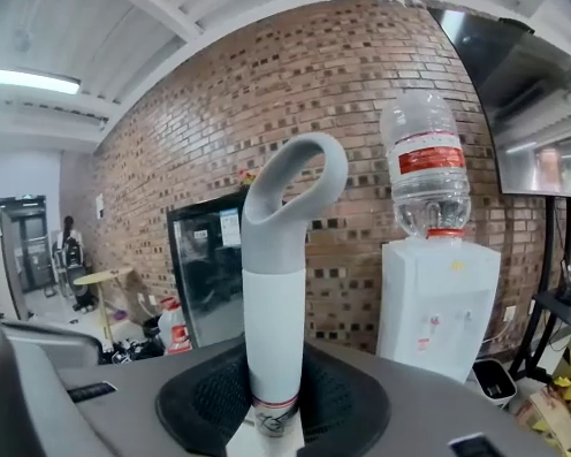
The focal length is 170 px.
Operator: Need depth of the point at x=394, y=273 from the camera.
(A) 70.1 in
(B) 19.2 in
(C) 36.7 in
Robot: B
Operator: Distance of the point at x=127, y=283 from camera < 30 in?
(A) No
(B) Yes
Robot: A
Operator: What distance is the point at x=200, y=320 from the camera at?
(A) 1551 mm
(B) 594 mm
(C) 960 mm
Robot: B
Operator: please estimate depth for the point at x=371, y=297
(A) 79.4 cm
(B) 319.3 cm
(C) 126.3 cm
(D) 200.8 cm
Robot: A
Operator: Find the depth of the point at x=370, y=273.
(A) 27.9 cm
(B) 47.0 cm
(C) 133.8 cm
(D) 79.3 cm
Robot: D
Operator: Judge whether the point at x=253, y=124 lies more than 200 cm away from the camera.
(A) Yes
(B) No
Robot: B
